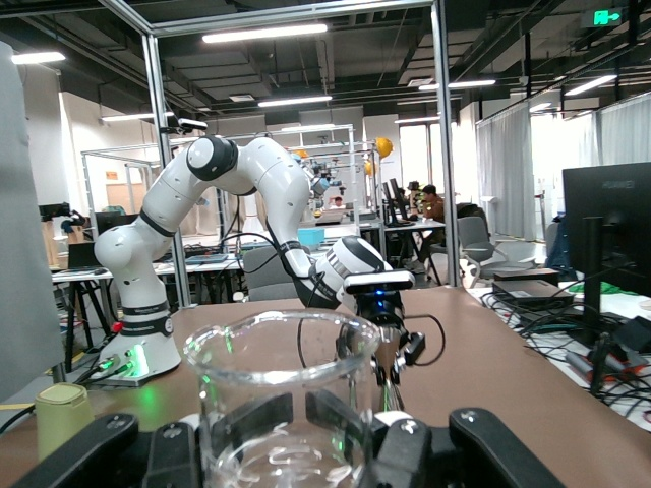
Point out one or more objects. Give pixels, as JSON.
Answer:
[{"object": "clear glass beaker", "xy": [283, 402]}]

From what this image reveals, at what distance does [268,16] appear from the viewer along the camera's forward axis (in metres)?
1.492

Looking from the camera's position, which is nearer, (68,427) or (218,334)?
(218,334)

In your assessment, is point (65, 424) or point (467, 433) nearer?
point (467, 433)

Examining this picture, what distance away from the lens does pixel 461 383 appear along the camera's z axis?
2.831ft

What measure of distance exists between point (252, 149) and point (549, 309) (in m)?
1.011

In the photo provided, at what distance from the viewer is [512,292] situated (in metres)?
1.359

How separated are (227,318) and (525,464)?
57.69 inches

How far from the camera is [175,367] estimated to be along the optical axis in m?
1.063

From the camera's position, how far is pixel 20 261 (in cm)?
160.5

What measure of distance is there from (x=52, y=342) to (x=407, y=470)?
2134 mm

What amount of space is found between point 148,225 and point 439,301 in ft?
3.385

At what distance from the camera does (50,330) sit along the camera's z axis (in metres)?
1.757

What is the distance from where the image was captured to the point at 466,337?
3.668 feet

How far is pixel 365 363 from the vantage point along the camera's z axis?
0.104 meters

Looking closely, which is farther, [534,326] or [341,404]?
[534,326]

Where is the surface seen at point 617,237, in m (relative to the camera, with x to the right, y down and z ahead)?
(0.739, -0.021, 0.992)

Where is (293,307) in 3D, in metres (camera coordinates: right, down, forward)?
(-0.132, 0.240, 1.525)
